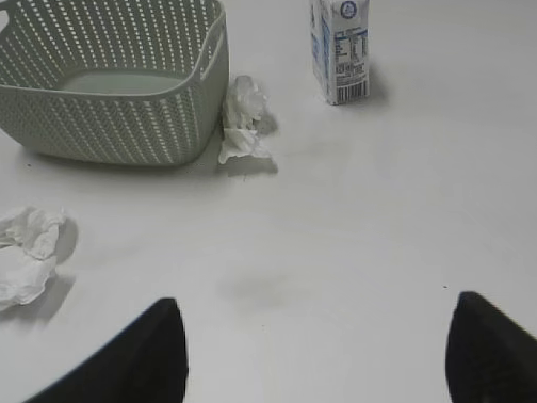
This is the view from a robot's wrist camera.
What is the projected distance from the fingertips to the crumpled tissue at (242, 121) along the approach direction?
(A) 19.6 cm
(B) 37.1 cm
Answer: (B) 37.1 cm
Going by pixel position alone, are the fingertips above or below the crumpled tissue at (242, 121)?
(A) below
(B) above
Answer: (A) below
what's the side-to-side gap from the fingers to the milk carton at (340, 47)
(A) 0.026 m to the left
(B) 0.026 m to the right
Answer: (B) 0.026 m to the right
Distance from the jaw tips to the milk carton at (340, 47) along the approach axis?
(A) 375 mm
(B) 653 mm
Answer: (A) 375 mm
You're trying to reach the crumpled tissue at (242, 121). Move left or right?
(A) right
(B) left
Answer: (B) left
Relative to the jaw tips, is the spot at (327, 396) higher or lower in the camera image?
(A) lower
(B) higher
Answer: (A) lower
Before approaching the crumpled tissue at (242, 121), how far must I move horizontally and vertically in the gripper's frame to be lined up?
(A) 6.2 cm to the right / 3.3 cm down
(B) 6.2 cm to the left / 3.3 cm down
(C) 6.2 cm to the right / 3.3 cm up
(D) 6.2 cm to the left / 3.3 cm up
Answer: (B) 6.2 cm to the left / 3.3 cm down
